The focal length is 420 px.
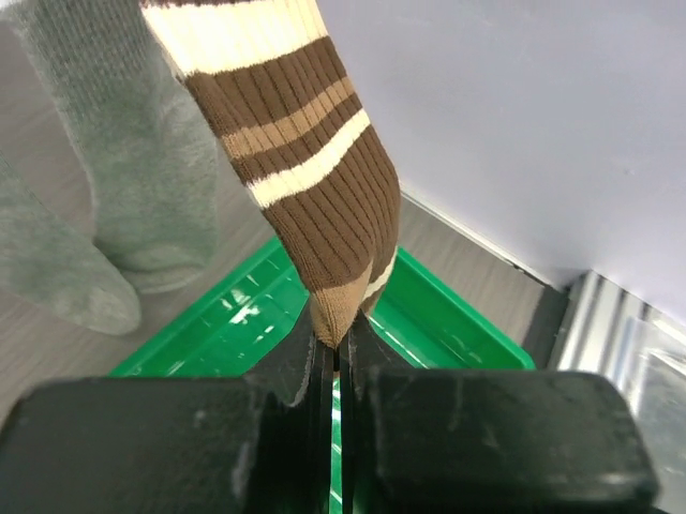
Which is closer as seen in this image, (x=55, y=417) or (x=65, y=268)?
(x=55, y=417)

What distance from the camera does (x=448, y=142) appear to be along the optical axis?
0.472 meters

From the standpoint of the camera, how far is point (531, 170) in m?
0.445

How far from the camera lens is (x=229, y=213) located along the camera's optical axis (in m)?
0.438

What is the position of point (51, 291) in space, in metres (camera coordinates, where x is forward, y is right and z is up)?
(0.285, -0.200, -0.022)

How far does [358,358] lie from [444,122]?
419 millimetres

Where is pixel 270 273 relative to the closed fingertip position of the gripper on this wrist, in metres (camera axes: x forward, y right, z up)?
(0.240, -0.065, 0.005)

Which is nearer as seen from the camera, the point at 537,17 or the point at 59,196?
the point at 537,17

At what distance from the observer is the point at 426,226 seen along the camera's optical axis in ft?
1.588

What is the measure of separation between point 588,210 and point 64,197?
536mm

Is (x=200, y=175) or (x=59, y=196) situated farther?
(x=59, y=196)

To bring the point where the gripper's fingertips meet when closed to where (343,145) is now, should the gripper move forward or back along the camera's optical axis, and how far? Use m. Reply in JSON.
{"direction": "back", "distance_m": 0.018}

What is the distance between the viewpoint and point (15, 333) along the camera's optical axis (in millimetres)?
346

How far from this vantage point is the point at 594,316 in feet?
1.547

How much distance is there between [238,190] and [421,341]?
9.79 inches

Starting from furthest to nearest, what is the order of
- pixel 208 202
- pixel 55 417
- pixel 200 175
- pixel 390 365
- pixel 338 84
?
pixel 208 202 → pixel 200 175 → pixel 338 84 → pixel 390 365 → pixel 55 417

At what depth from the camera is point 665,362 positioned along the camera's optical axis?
45.8 centimetres

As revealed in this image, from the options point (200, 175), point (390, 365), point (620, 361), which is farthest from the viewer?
point (620, 361)

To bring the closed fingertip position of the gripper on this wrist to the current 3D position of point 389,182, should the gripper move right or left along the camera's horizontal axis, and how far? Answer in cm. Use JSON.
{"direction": "right", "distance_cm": 2.0}

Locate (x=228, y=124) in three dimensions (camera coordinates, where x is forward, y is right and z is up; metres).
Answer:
(0.095, -0.026, 0.030)

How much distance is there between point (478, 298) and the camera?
45.4 centimetres

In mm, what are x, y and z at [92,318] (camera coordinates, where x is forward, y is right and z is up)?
(317, -191, -45)

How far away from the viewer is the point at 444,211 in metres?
0.530

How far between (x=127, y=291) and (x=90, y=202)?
17.0cm

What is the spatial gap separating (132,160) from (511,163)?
375mm

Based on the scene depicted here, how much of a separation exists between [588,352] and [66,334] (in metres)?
0.509

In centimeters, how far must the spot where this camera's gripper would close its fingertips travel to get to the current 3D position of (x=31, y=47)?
15.3
